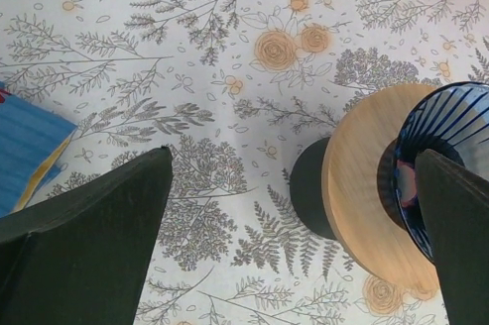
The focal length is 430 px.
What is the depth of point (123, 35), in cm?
36.1
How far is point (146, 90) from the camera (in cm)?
35.7
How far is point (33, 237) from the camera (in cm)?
7.4
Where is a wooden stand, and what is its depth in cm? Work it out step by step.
Pixel: (376, 240)
Endpoints: (361, 101), (365, 267)
Span in pixels = √((365 − 361)² + (267 − 101)²) = 166 px
Physical span ≈ 9.2 cm
Distance = focal length × physical span ÷ span in pixels = 430 × 9.2 ÷ 166 = 23.8 cm
